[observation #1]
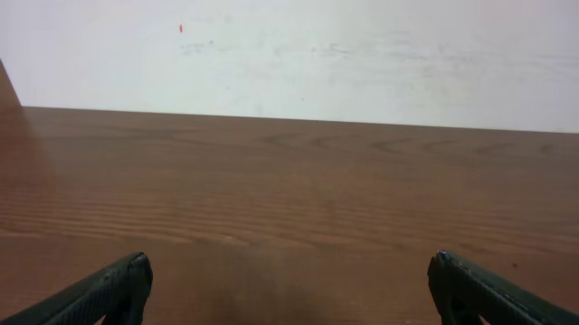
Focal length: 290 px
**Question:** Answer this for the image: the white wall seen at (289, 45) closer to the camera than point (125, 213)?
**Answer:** no

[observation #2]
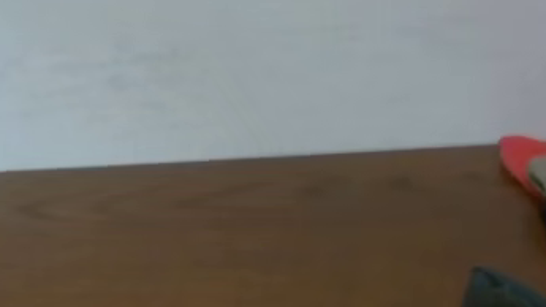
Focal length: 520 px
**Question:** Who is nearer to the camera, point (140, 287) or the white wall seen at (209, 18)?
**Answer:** Comparing point (140, 287) and the white wall seen at (209, 18), the smaller distance from the camera belongs to point (140, 287).

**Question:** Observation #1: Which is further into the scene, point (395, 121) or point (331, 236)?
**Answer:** Of the pair point (395, 121) and point (331, 236), the one farther out is point (395, 121).

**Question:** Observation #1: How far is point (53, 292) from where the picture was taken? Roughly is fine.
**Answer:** Point (53, 292) appears at a camera distance of 10 inches.

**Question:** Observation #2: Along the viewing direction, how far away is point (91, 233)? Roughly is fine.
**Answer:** Point (91, 233) appears at a camera distance of 20 inches.

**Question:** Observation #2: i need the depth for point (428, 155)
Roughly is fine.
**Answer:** The camera is separated from point (428, 155) by 24 inches.

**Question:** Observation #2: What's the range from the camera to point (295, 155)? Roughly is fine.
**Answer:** From where the picture was taken, point (295, 155) is about 25 inches away.

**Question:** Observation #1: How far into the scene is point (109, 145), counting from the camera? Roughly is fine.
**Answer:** By my estimate, point (109, 145) is 19 inches from the camera.

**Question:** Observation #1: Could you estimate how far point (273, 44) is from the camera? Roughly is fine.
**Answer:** By my estimate, point (273, 44) is 20 inches from the camera.

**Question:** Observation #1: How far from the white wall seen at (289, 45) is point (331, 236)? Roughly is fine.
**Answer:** In the real scene, point (331, 236) and the white wall seen at (289, 45) are separated by 14 inches, point to point.

